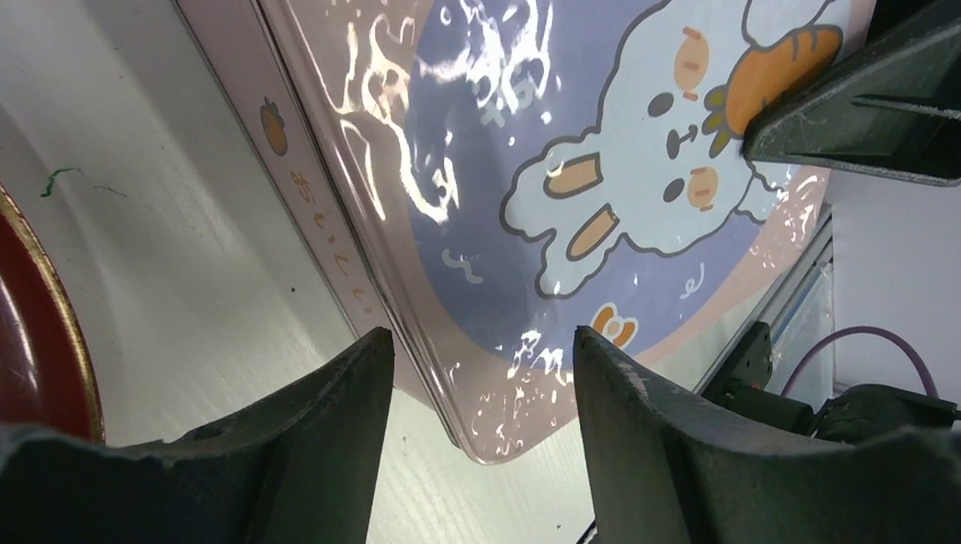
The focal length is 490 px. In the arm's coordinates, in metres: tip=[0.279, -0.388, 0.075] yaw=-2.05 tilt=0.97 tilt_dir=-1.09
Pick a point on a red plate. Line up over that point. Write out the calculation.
Red plate: at (48, 384)
Spot straight below the gripper: (481, 334)
Error right in the image ≈ -0.102 m
Error up in the image ≈ -0.005 m
Image right, in the arm's axes = (cos(yaw), sin(yaw)) = (cos(-2.05), sin(-2.05)) = (-0.461, -0.887)
Image up, in the arm's axes = (-sin(yaw), cos(yaw)) = (0.887, -0.461)
Move = error right * image right + error up * image up = -0.102 * (-0.461, -0.887) + (-0.005) * (0.887, -0.461) = (0.043, 0.093) m
Target = tip + move = (0.279, -0.388) + (0.043, 0.093) = (0.322, -0.295) m
Length of the move = sqrt(0.043^2 + 0.093^2) = 0.102 m
Already lined up (within 0.02 m)? 0.102 >= 0.02, so no
